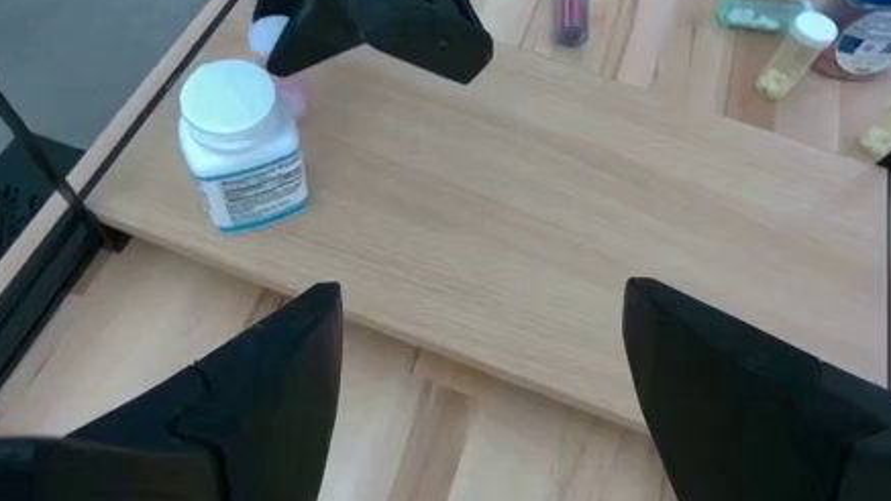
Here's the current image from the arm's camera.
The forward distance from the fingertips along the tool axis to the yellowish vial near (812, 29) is 33 cm.
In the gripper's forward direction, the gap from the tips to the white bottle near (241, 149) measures 17 cm.
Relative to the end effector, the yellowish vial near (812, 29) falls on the right.
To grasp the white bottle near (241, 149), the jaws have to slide left.
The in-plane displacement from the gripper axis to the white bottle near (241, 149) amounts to 9 cm to the left and 2 cm down.
